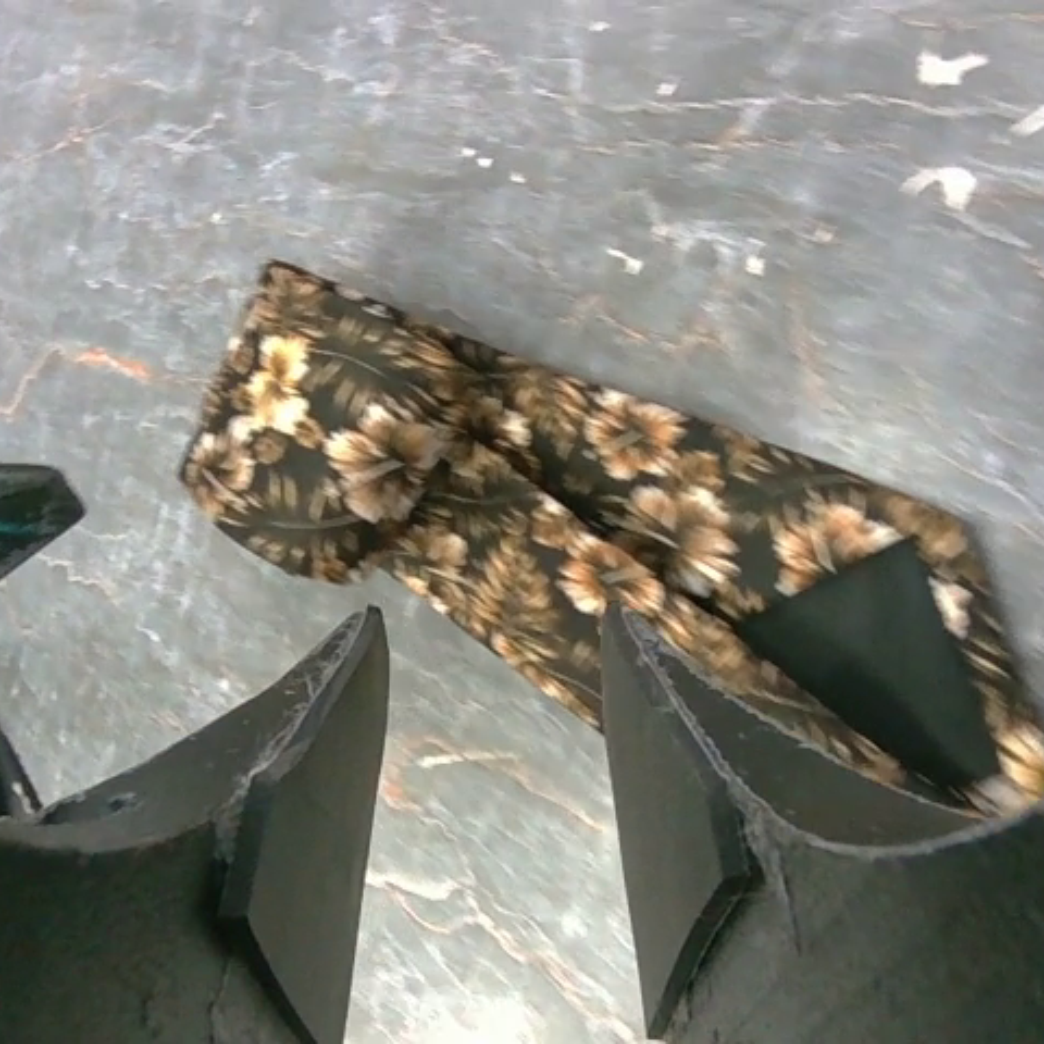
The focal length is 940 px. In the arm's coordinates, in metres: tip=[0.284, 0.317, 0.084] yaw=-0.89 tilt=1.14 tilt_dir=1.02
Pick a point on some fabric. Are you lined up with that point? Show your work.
Fabric: pixel (407, 455)
Where the gripper would land if it went straight down: (691, 639)
Gap right in the image ≈ -0.048 m
Gap up in the image ≈ 0.040 m
Image right, in the arm's axes = (cos(yaw), sin(yaw)) = (cos(-0.89), sin(-0.89)) = (0.629, -0.777)
Image up, in the arm's axes = (-sin(yaw), cos(yaw)) = (0.777, 0.629)
Move = gap right × image right + gap up × image up = -0.048 × (0.629, -0.777) + 0.040 × (0.777, 0.629) = (0.001, 0.062) m
Goal = tip + move = (0.284, 0.317) + (0.001, 0.062) = (0.285, 0.379) m
Length of the move = √(0.001² + 0.062²) = 0.062 m
Lined up (within 0.02 m)? 0.062 ≥ 0.02, so no
